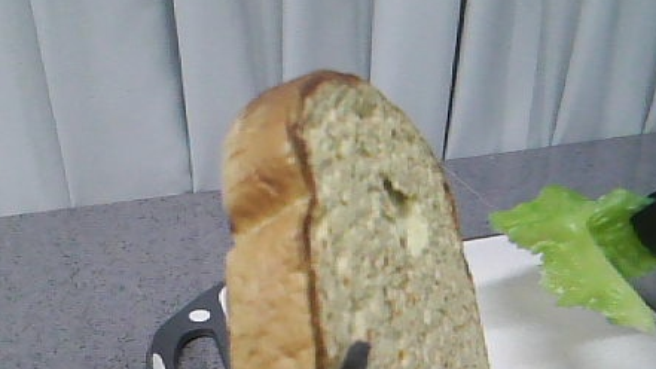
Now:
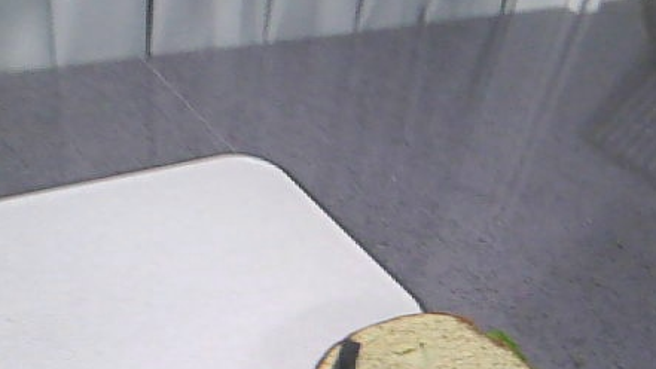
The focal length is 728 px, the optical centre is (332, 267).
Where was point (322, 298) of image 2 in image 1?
[617, 354]
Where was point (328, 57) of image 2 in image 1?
[613, 154]
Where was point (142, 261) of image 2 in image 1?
hidden
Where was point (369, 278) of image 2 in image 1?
out of view
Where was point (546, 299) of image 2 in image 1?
out of view
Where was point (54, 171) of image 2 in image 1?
hidden
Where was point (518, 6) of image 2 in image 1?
out of view
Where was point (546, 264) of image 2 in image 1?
out of view
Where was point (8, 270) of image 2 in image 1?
hidden
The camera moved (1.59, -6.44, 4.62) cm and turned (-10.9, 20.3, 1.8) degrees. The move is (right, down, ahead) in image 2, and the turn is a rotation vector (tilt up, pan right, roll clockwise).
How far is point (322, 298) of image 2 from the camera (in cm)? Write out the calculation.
Same point in image 1: (617, 354)
Lens distortion: small
Without the rotation = (617, 354) rotated by (10.9, -20.3, -1.8) degrees = (345, 208)
Parallax in y = 208 − 298 = -90 px
Pixels from centre = 208 − 267 = -59 px
Depth = (focal length × move down − pixels from centre × move ahead) / parallax = (728 × (-6.44) − (-59) × 4.62) / (-90) = (-4688.32 − (-272.58)) / (-90) = -4415.74 / (-90) = 49.1 cm
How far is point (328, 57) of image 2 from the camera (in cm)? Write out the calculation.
Same point in image 1: (613, 154)
Lens distortion: small
Without the rotation = (613, 154) rotated by (10.9, -20.3, -1.8) degrees = (342, 13)
Parallax in y = 13 − 57 = -44 px
Pixels from centre = 13 − 267 = -254 px
Depth = (focal length × move down − pixels from centre × move ahead) / parallax = (728 × (-6.44) − (-254) × 4.62) / (-44) = (-4688.32 − (-1173.48)) / (-44) = -3514.84 / (-44) = 79.9 cm
